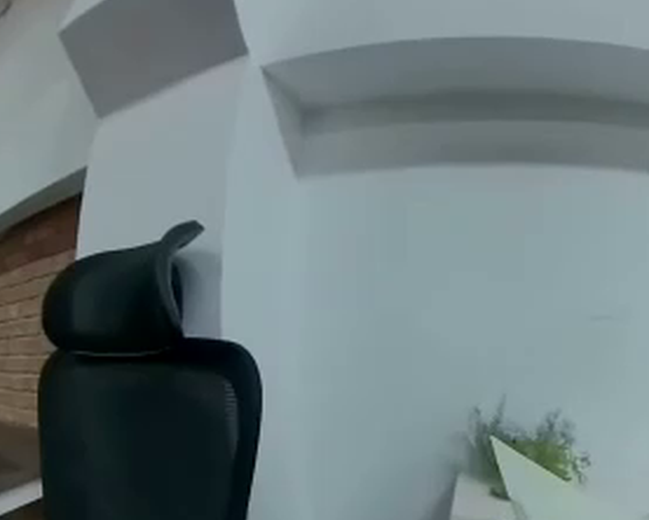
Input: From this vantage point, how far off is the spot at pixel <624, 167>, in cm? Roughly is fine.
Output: Approx. 51 cm
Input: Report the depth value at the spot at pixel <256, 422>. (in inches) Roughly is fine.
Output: Approx. 14 in
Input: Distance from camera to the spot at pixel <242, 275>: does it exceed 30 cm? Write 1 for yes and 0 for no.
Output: 1
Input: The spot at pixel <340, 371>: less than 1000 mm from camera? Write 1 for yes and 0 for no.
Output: 1
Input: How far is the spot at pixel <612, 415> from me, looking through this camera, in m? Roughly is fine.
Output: Approx. 0.43 m
